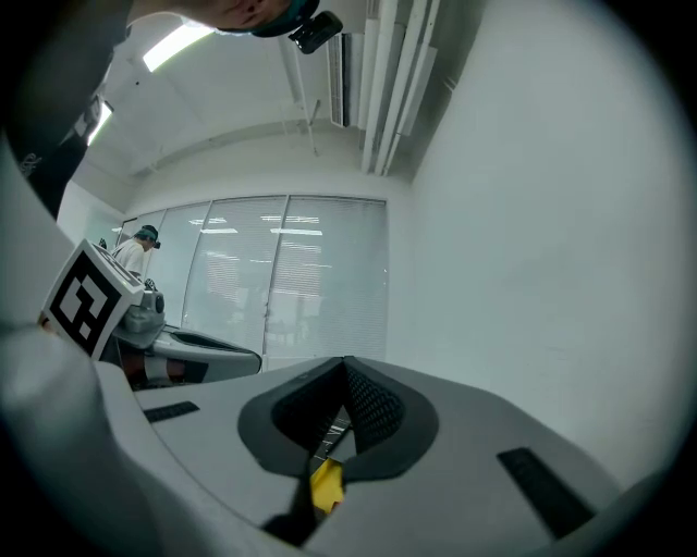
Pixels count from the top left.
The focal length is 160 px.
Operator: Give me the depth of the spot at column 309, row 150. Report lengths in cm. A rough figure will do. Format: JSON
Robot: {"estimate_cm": 183}
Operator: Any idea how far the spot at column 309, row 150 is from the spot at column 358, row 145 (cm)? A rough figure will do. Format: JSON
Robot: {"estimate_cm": 65}
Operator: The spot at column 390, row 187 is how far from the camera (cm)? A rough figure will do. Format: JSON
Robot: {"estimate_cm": 170}
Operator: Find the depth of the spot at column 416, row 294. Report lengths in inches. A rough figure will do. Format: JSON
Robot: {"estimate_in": 56}
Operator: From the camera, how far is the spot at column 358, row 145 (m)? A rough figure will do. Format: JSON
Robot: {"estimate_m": 1.84}
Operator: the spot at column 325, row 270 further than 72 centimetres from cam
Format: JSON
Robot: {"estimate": true}
